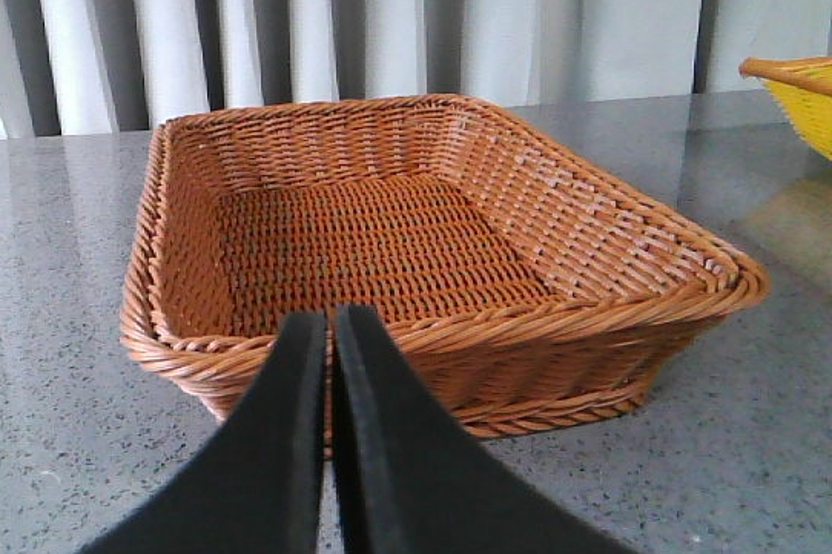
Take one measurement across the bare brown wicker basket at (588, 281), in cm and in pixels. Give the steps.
Actual span ≈ 24.9 cm
Edge pixels: (134, 243), (766, 287)
Span in pixels = √((766 − 134)² + (287 − 243)²) = 634 px
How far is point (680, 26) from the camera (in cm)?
78.2
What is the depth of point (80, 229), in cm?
51.2
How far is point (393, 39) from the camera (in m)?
0.751
